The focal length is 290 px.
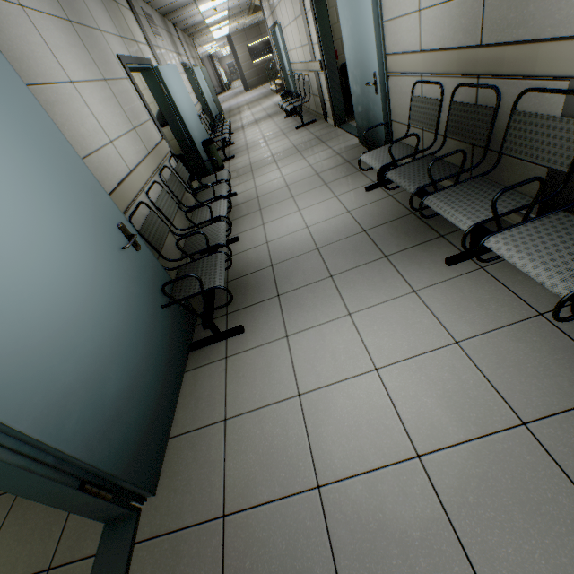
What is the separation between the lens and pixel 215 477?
158cm

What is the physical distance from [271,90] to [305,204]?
1551 cm

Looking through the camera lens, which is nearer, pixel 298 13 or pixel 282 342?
pixel 282 342

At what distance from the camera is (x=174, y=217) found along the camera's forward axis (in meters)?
3.59

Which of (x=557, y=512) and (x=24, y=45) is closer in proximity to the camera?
(x=557, y=512)

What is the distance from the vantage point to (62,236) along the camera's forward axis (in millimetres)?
1497

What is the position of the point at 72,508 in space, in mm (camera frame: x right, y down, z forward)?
(-1044, 1074, 1395)

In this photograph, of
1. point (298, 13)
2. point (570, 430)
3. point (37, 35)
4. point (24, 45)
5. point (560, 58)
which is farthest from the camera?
point (298, 13)

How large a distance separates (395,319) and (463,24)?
2.22 meters

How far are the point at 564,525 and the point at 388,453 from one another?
0.63 m

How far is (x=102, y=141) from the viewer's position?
2.57 meters

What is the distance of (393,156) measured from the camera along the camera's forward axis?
2658 mm

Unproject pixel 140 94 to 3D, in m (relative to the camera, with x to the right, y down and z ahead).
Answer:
(-2.00, -2.62, 3.91)

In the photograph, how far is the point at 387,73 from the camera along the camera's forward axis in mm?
3373

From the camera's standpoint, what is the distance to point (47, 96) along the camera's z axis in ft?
6.71

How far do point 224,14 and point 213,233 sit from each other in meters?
13.9

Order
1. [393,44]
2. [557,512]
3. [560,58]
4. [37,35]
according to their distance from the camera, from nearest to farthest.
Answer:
[557,512]
[560,58]
[37,35]
[393,44]

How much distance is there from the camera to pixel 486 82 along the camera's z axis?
2088 millimetres

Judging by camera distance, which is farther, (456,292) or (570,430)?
(456,292)

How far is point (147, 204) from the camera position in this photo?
2840 mm

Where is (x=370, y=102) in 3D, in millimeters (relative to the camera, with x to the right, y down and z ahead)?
(1061, -2332, 3631)

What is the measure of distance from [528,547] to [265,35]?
1010 inches

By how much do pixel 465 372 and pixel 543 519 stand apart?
64 centimetres
